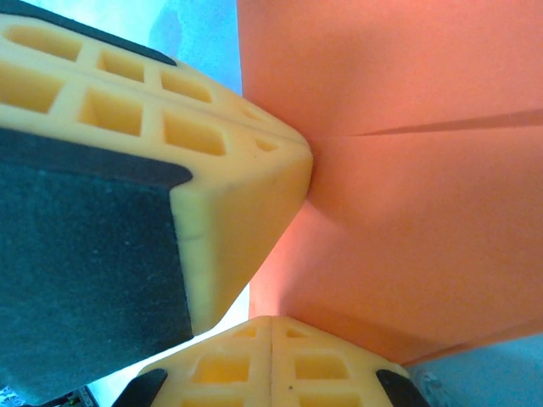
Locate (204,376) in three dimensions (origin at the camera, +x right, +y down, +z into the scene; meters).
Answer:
(-0.014, 0.036, 0.070)

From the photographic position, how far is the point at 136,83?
0.054 meters

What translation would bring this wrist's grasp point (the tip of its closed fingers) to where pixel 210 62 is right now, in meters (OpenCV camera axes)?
(-0.019, -0.078, 0.005)

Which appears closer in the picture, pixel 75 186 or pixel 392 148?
pixel 75 186

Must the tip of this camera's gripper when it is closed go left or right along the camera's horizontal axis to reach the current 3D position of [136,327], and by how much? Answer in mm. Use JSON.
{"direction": "left", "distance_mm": 23}

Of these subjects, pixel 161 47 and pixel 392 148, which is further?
pixel 161 47

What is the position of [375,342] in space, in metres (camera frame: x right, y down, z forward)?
(0.023, 0.029, 0.072)

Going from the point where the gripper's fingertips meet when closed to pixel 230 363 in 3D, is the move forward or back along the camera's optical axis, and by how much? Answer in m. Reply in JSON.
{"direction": "back", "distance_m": 0.023}

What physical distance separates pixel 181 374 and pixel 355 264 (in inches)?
1.63

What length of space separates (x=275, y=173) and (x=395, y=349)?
4.5 cm

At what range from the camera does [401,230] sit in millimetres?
64

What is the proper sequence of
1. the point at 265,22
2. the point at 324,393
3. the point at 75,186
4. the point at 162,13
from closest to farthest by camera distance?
1. the point at 75,186
2. the point at 324,393
3. the point at 265,22
4. the point at 162,13

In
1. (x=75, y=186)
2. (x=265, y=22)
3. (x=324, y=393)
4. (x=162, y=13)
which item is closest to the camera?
(x=75, y=186)

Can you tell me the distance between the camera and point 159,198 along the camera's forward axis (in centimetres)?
4.0

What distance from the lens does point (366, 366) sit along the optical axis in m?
0.064

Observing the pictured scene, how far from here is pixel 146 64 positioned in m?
0.061

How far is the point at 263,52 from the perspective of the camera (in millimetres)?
82

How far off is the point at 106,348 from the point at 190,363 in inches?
0.67

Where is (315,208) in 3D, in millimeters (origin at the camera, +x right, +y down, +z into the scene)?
(10, 0, 79)

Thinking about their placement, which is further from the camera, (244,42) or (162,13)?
(162,13)

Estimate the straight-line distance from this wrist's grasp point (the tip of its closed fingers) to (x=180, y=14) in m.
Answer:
0.102

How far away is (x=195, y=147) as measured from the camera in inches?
2.18

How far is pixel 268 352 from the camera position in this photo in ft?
0.229

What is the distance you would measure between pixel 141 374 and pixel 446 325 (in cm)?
5.7

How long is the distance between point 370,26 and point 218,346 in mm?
71

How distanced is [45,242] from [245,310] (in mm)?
78

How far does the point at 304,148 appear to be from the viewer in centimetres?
6.8
